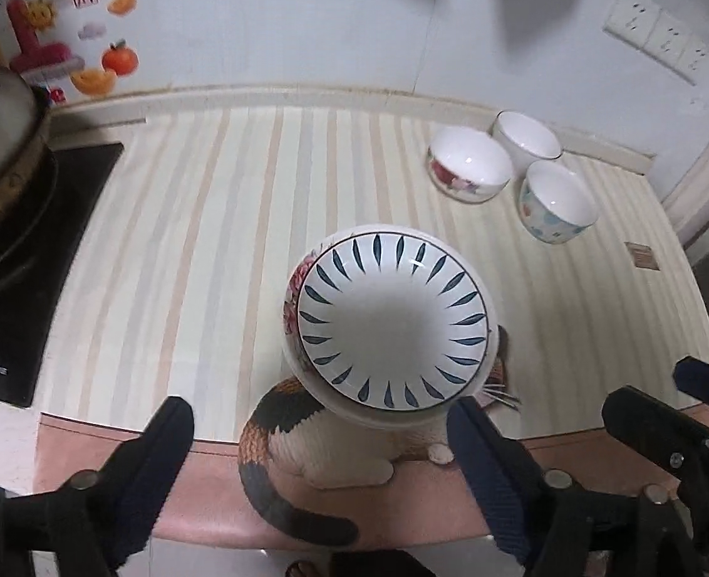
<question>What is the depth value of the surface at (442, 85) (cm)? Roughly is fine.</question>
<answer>51 cm.</answer>
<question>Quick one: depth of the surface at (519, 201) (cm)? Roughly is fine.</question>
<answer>47 cm.</answer>
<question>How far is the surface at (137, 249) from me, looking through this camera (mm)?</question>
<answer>390 mm.</answer>
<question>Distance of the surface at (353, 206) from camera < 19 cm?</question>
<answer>No.</answer>
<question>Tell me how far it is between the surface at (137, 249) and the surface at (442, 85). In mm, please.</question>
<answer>478 mm.</answer>
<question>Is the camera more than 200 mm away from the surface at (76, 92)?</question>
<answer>Yes.</answer>
